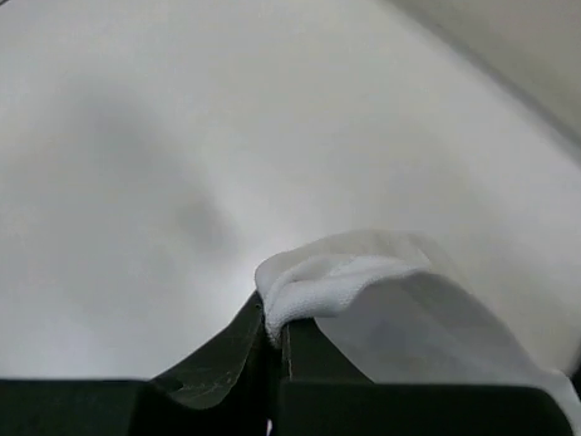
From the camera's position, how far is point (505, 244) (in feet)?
1.632

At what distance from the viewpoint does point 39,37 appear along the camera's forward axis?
0.688 m

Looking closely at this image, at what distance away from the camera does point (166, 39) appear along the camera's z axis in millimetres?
656

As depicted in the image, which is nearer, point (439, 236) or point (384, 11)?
point (439, 236)

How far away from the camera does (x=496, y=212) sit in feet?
1.675

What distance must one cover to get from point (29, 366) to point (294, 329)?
20.25 inches

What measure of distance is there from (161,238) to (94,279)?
85 mm

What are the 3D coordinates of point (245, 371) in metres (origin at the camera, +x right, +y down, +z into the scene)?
(-0.008, 0.026, 0.083)

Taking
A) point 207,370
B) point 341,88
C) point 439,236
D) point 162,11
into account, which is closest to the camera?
point 207,370

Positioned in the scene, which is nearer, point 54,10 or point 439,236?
point 439,236

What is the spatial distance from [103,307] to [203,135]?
227 mm

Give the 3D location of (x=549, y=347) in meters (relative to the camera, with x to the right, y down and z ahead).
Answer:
(0.245, 0.123, 0.456)

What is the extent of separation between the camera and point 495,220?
0.508 m

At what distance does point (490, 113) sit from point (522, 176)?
0.083 m

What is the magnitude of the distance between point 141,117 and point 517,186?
44.6 cm

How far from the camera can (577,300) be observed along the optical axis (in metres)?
0.468

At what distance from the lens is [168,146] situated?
1.948 feet

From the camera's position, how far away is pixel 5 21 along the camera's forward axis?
709 mm

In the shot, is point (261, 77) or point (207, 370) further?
point (261, 77)

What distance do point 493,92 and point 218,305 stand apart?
1.284 ft

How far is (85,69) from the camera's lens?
0.655 metres

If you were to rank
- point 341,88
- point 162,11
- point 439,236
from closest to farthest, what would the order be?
point 439,236 < point 341,88 < point 162,11

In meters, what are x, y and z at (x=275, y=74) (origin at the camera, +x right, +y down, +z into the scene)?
(-0.018, -0.176, 0.611)
